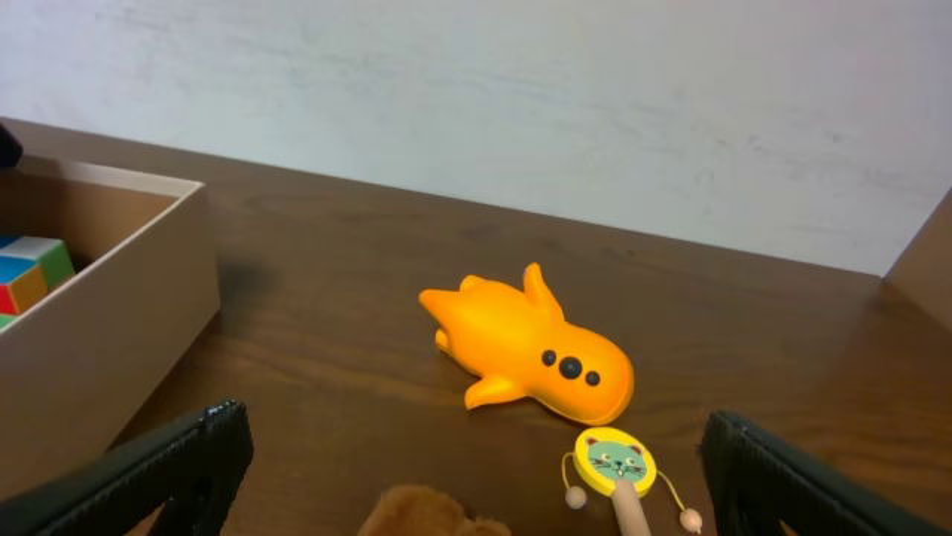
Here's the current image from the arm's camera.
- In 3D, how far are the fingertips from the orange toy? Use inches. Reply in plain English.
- Distance is 8.4 inches.
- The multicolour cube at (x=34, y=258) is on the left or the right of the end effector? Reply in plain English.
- Left, no doubt.
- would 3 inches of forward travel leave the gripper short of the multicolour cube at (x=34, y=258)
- yes
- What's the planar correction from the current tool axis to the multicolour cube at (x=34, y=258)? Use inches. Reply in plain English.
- It's 10.8 inches to the left and 1.9 inches down in the gripper's frame.
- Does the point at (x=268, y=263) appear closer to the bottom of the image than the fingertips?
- No.
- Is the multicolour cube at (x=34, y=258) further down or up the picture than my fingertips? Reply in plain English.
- The multicolour cube at (x=34, y=258) is further up in the picture.
